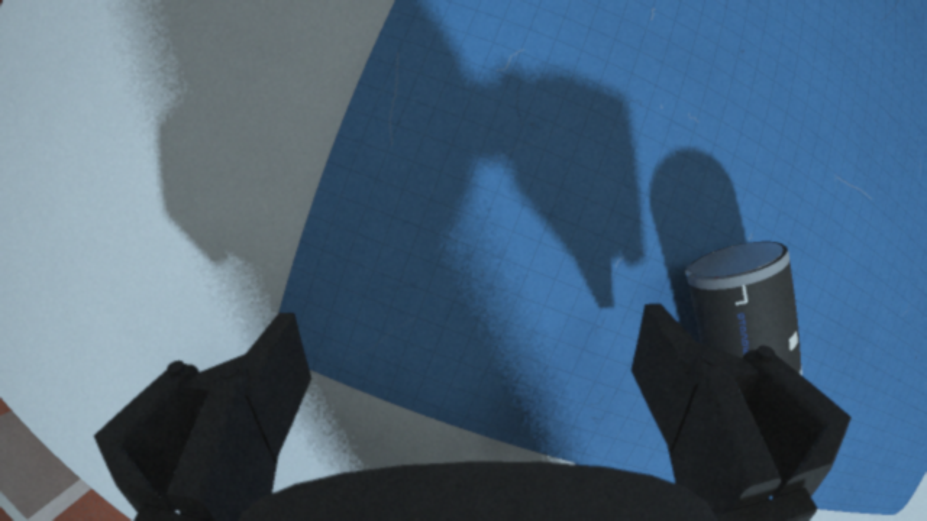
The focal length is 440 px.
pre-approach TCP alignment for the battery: right 7 cm, then up 2 cm
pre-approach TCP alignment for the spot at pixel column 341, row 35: left 4 cm, then up 8 cm
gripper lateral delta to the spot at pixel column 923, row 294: right 22 cm
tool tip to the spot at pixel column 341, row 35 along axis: 5 cm
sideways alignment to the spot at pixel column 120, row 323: left 14 cm
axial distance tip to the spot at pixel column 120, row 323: 2 cm
